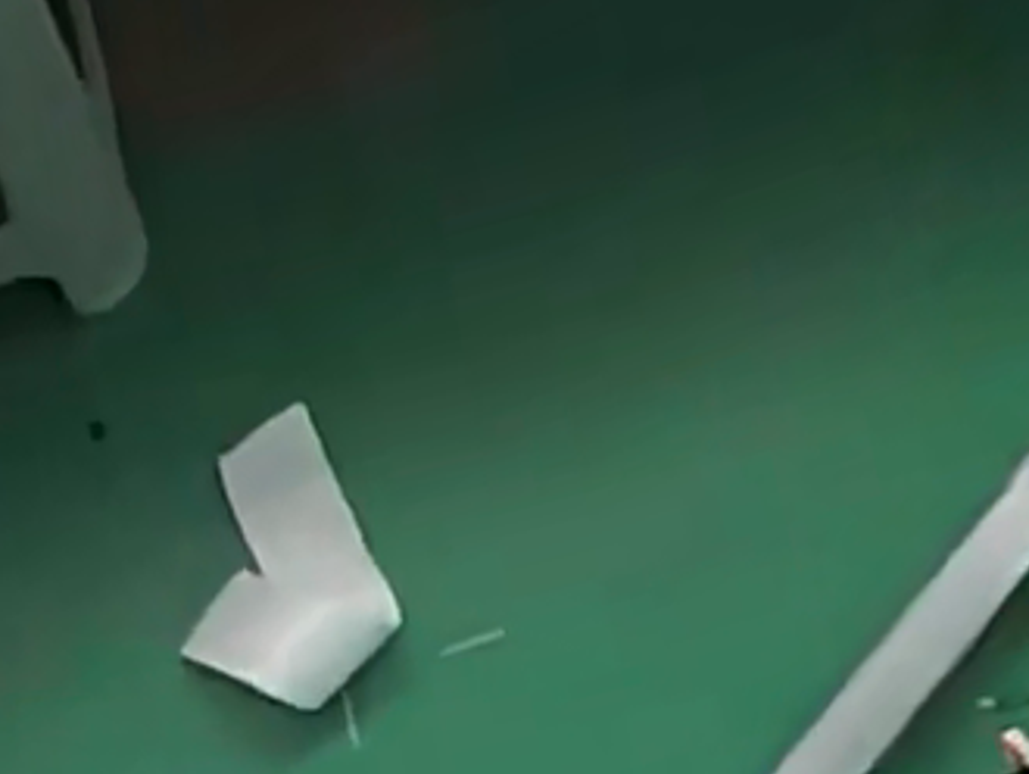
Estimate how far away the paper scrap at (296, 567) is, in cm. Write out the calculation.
Endpoints: (296, 403), (296, 713)
Real span ≈ 23.9 cm
Span in the image = 713 − 403 = 310 px
Focal length ≈ 1810 px
Distance from the camera = focal length × real span / span in the image = 1810 × 23.9 / 310 = 139.5 cm
